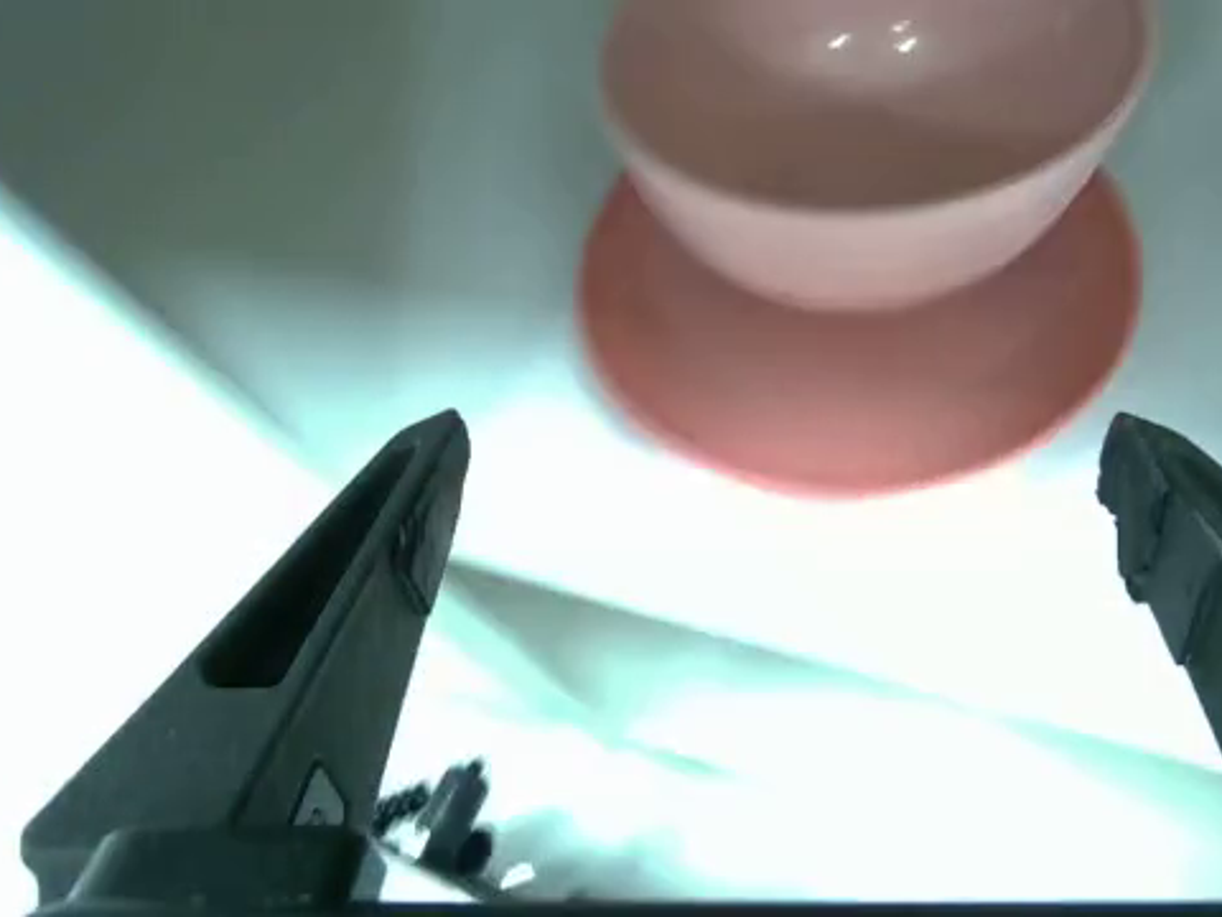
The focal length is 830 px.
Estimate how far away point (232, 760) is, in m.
0.065
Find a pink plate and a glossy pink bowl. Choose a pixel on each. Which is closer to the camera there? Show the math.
Pink plate: pixel (823, 403), depth ~ 22.2 cm
Glossy pink bowl: pixel (864, 138), depth ~ 26.2 cm
Compare the depths: 22.2 < 26.2
Closer to the camera: pink plate
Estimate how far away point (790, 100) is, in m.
0.267
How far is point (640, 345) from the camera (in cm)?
24.1
